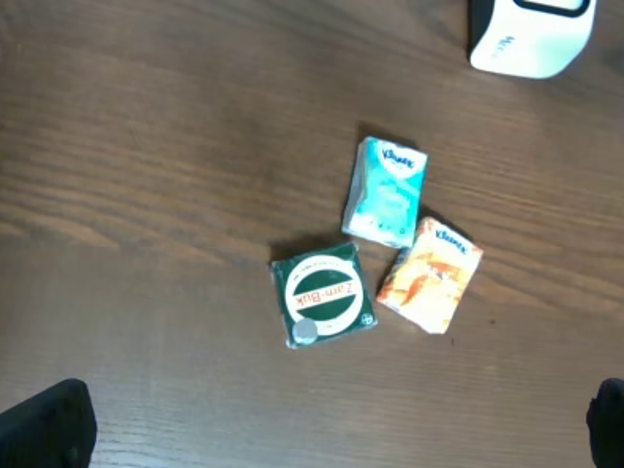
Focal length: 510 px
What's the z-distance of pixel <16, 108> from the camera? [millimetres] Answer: 374
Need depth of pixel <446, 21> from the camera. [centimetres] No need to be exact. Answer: 45
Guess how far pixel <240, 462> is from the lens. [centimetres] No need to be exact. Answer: 36
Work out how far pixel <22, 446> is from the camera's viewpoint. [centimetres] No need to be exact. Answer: 8
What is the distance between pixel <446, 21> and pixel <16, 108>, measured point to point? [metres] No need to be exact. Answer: 0.35
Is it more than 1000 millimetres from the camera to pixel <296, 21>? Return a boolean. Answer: false
